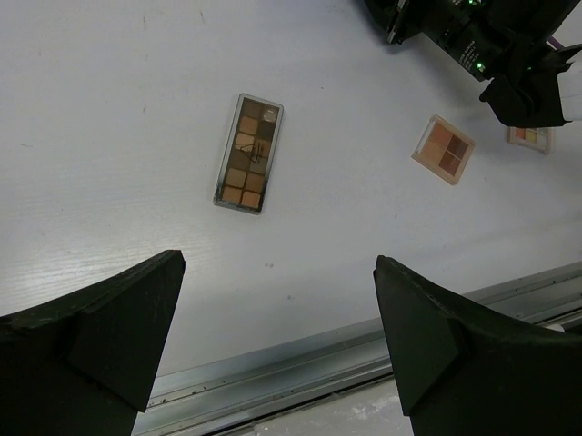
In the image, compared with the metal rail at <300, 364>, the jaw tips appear higher.
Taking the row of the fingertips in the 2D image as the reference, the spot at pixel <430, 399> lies below it.
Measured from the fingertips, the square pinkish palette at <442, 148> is 380 mm away.
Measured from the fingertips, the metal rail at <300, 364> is 263 mm away.
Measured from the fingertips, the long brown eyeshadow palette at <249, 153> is 259 mm away.
